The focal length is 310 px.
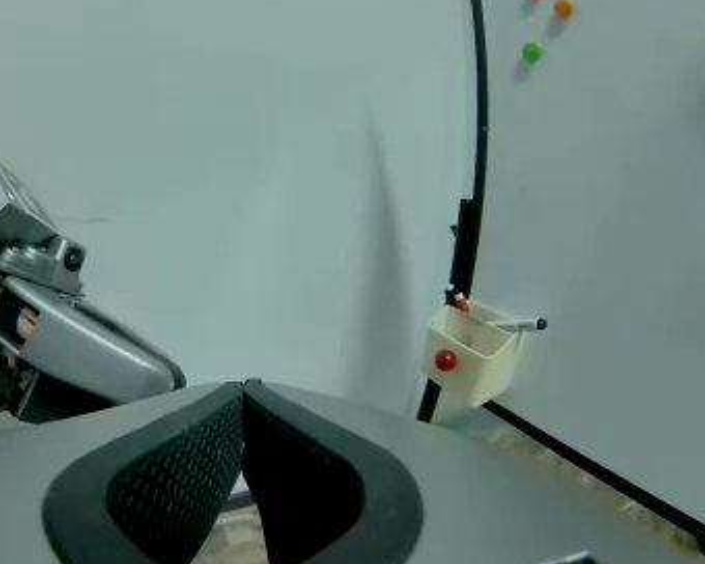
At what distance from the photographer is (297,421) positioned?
83mm

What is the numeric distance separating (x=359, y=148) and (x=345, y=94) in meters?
0.160

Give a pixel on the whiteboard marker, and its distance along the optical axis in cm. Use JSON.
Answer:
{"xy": [513, 326], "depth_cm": 48.2}

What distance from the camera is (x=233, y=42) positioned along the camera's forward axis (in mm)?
564

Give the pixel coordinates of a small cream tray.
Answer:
[471, 351]

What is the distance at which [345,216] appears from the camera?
0.900 metres

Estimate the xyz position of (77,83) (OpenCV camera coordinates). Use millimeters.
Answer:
(-540, -396, 387)

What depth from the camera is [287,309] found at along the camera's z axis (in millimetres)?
869

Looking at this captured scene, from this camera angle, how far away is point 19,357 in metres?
0.096

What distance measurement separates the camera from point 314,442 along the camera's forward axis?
7.5 cm

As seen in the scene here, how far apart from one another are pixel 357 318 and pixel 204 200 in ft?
2.014

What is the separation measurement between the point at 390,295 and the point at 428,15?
1.006 meters

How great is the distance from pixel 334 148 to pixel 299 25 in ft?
1.148

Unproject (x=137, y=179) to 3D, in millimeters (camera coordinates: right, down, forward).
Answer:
(-449, -210, 533)

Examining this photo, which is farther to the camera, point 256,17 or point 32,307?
point 256,17

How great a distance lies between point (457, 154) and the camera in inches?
45.43

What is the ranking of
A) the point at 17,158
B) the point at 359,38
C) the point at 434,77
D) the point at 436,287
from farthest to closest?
the point at 436,287 → the point at 434,77 → the point at 359,38 → the point at 17,158

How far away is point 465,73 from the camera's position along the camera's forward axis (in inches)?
43.30

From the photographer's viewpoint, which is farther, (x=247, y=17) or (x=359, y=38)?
(x=359, y=38)
